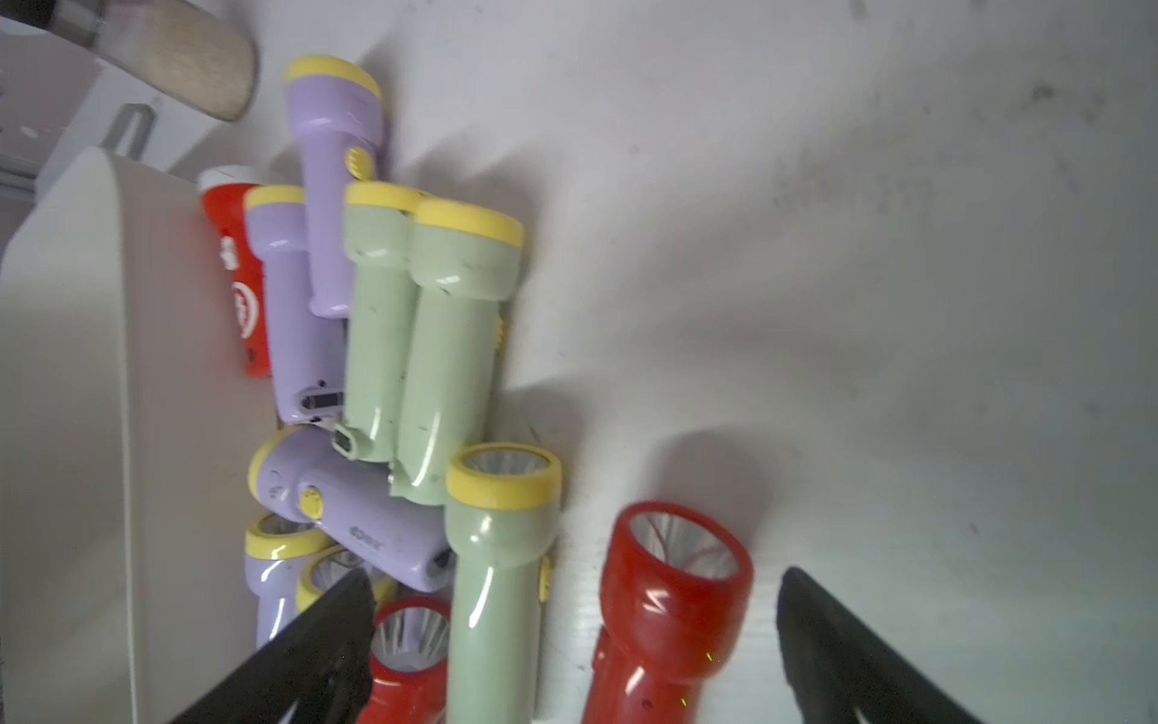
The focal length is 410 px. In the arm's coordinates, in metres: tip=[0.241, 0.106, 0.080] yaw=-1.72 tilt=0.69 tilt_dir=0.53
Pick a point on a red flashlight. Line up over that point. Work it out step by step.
Red flashlight: at (641, 677)
Spot straight below the gripper: (630, 538)
Gap right in the picture ≈ 0.004 m
Gap up in the picture ≈ -0.038 m
Picture right, in the arm's axes = (cos(yaw), sin(yaw)) = (cos(-1.72), sin(-1.72)) = (-0.149, -0.989)
Picture up, in the arm's axes = (-sin(yaw), cos(yaw)) = (0.989, -0.149)
Move = gap right × picture right + gap up × picture up = 0.004 × (-0.149, -0.989) + (-0.038) × (0.989, -0.149) = (-0.038, 0.002) m
New position = tip + move = (0.241, 0.106) + (-0.038, 0.002) = (0.203, 0.108) m
Distance to move = √((-0.038)² + 0.002²) = 0.038 m
Lined up to begin with (within 0.02 m)? 0.038 ≥ 0.02, so no
